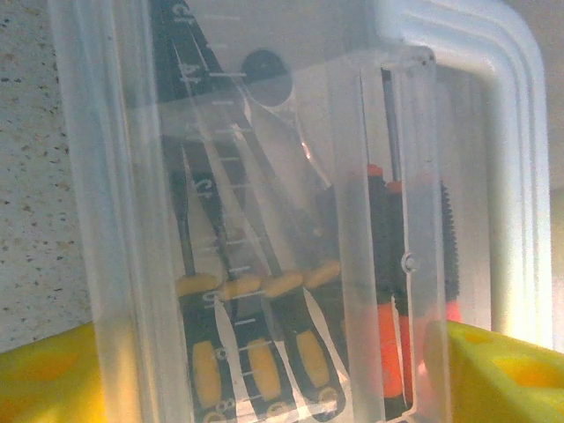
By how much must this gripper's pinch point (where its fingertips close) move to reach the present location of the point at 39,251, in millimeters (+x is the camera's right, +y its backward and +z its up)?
(-113, -63, 16)

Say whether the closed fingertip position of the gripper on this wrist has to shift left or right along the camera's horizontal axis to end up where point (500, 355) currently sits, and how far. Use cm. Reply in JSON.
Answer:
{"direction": "right", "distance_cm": 4.3}

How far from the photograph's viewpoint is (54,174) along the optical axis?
6.19 inches

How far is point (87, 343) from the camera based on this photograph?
0.073 meters

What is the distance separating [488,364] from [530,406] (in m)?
0.012

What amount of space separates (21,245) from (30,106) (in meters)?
0.063

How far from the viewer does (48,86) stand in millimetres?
156

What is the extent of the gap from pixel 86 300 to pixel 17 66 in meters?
0.111

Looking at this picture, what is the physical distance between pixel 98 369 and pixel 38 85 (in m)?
0.145

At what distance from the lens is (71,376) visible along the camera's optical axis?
0.062 meters

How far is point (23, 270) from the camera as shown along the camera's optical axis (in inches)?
6.05

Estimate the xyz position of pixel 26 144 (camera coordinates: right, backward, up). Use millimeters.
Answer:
(-115, -153, 30)

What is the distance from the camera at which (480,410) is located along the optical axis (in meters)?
0.067

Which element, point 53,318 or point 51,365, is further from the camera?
point 53,318

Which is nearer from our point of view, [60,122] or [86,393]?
[86,393]

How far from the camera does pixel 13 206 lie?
0.152m

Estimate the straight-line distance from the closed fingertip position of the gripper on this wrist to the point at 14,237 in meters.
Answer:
0.137

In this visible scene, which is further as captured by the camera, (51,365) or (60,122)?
(60,122)

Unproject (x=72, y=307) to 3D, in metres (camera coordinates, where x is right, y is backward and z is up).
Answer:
(-0.100, -0.162, -0.046)

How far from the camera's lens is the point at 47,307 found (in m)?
0.158

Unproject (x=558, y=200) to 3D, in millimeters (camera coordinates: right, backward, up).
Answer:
(244, -299, 9)

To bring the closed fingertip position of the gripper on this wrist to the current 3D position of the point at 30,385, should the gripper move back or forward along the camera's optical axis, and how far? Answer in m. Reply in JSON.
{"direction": "back", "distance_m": 0.033}

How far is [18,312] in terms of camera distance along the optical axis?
154 millimetres
